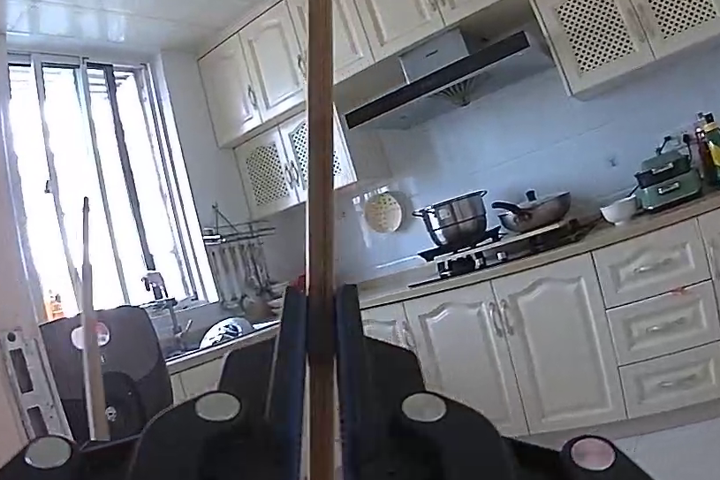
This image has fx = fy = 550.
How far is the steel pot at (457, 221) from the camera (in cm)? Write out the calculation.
Real span ≈ 26.1 cm
Edge pixels: (428, 231), (485, 213)
Span in the image = sqrt((485 - 428)^2 + (231 - 213)^2) = 60 px
Depth = focal length * real span / span in the image = 550 * 26.1 / 60 = 239.2 cm
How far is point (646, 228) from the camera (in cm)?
158.7
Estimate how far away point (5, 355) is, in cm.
42.8
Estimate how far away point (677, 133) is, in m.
1.875
